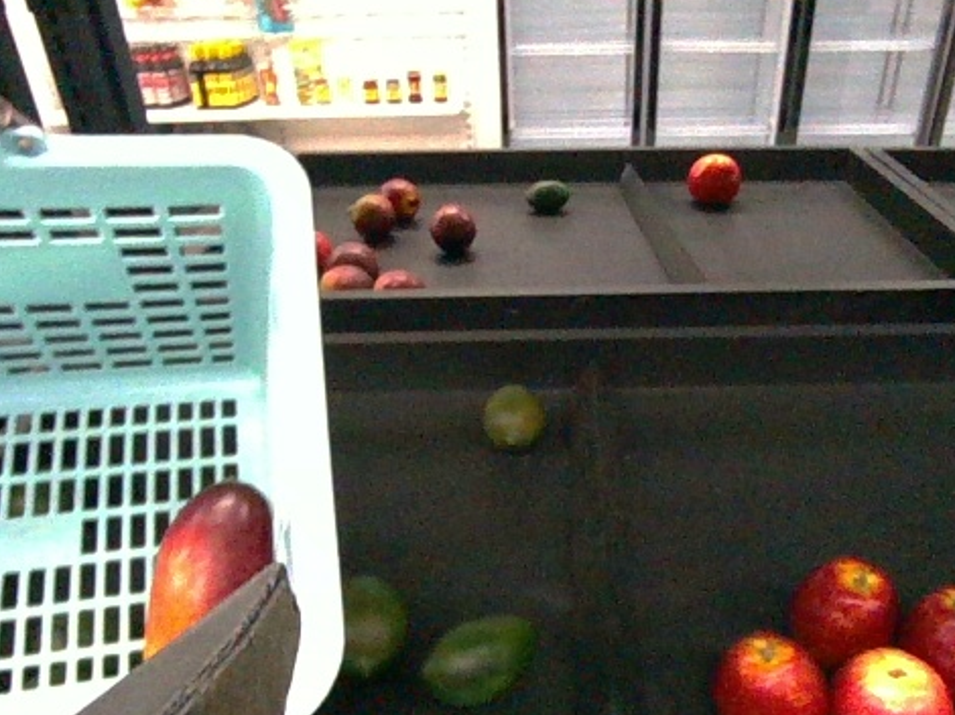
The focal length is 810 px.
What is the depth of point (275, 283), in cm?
37.3
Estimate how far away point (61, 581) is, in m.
0.473
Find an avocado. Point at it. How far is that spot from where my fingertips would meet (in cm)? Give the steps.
Where the fingertips would meet: at (609, 585), depth ≈ 10.0 cm
Avocado: at (480, 661), depth ≈ 57.2 cm
Forward = object depth - fingertip depth = 57.2 - 10.0 = 47.2 cm
Right of the fingertips ≈ -5.4 cm
Down from the fingertips ≈ 16.0 cm
Total distance = √(forward² + right² + down²) = √(47.2² + (-5.4)² + 16.0²) = 50.1 cm
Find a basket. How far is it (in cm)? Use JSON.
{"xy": [100, 397], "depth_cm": 51.2}
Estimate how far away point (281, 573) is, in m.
0.098
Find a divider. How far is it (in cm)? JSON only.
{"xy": [596, 618], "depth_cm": 64.3}
